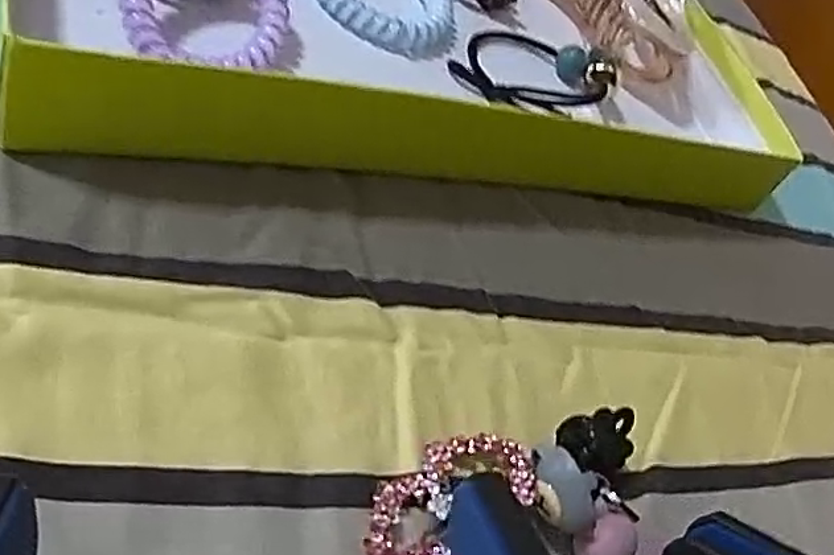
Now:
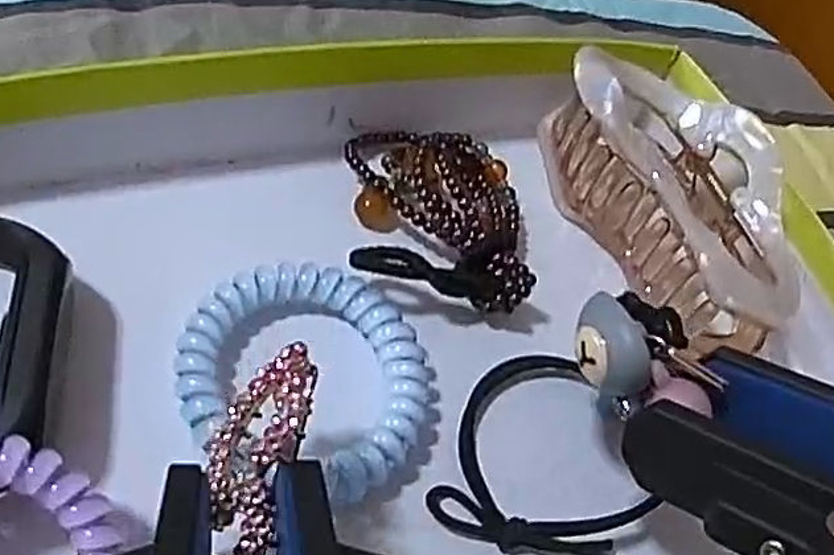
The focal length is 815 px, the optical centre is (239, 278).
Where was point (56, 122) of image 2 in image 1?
out of view
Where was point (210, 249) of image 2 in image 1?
out of view
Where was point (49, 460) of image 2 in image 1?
out of view
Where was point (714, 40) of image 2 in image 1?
out of view
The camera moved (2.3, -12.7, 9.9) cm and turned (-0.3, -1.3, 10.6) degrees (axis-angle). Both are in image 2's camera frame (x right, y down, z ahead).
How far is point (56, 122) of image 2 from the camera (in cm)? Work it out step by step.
Same point in image 1: out of view, so can't triangulate
Depth by eye: about 17.8 cm
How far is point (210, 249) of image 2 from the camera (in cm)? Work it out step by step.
Same point in image 1: out of view, so can't triangulate
Depth by eye: about 18.7 cm
